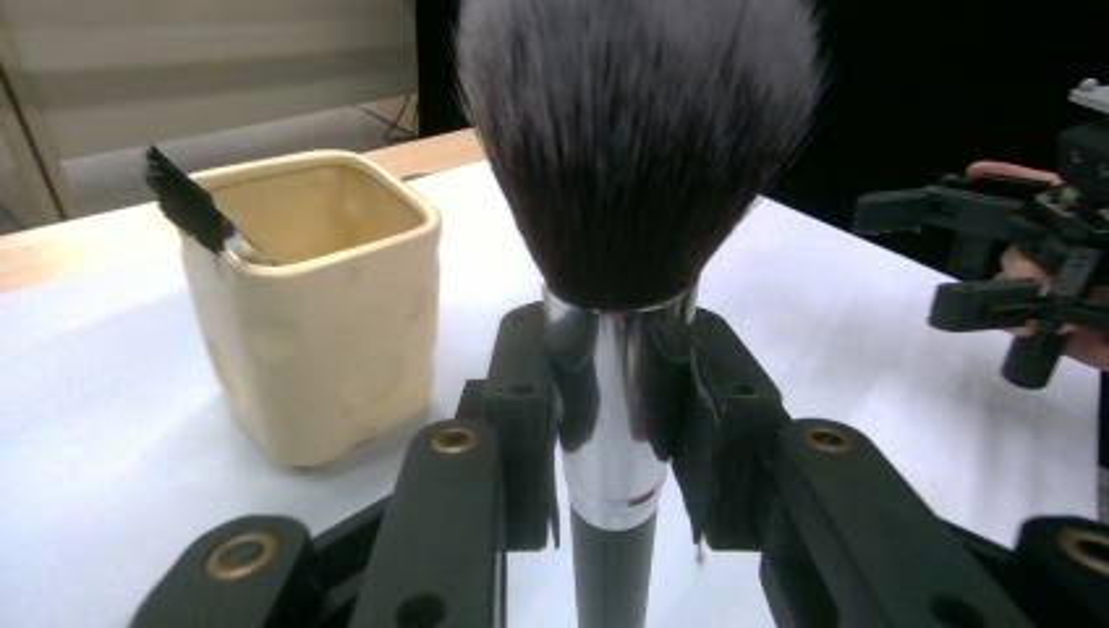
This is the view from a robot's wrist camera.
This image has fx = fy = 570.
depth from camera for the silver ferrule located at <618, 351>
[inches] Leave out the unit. 3.1
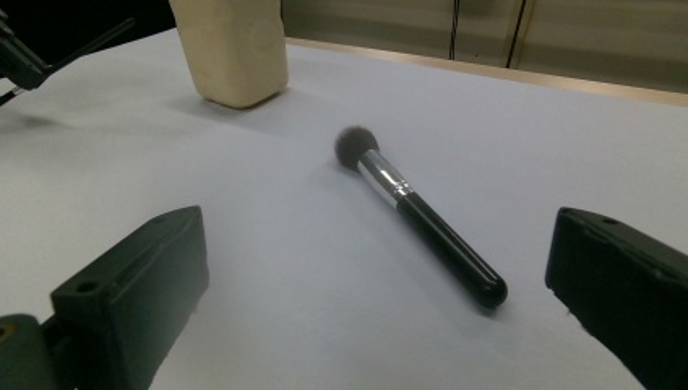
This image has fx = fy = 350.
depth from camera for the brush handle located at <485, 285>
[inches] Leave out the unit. 6.5
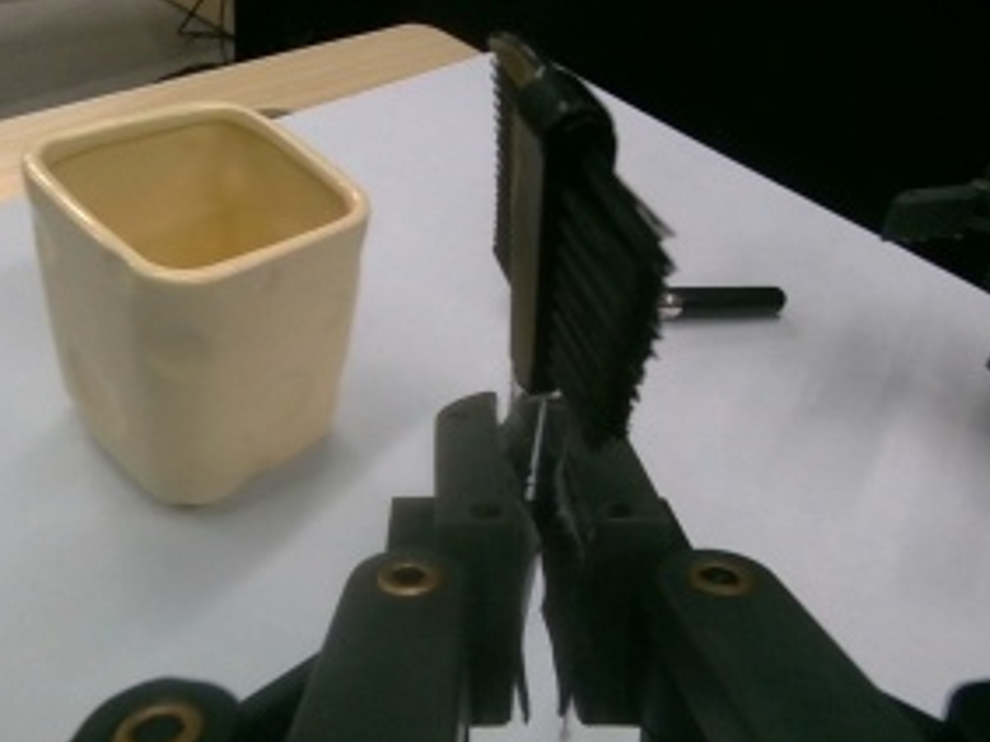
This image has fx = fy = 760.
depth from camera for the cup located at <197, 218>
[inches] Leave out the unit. 11.0
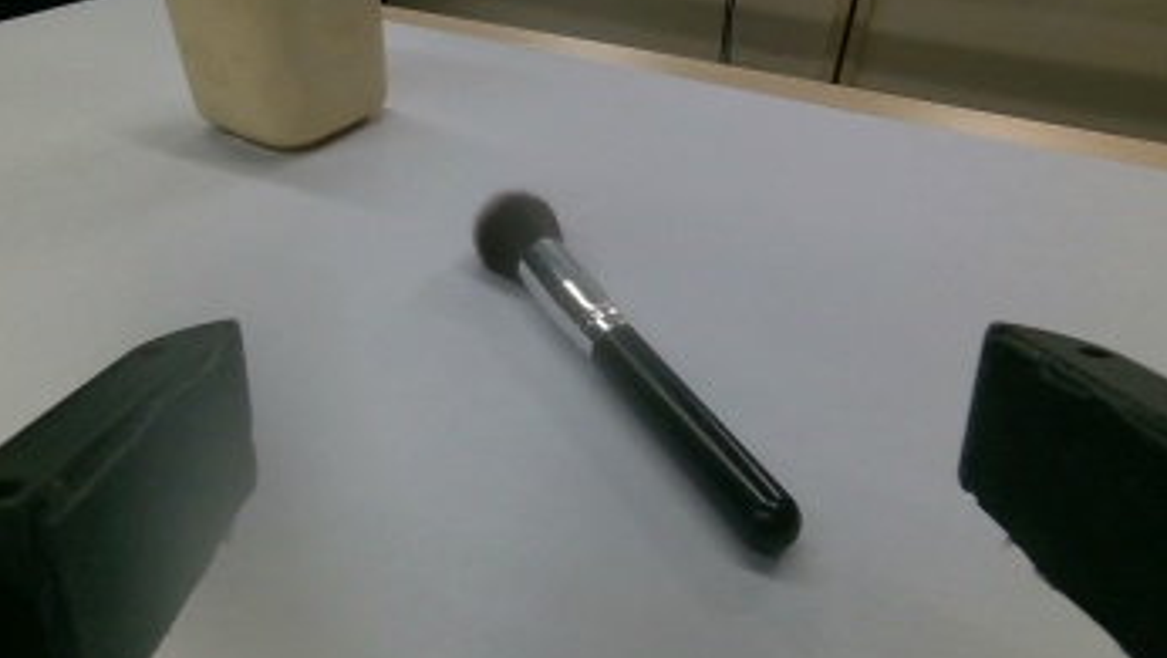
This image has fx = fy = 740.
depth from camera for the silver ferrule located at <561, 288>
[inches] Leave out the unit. 9.6
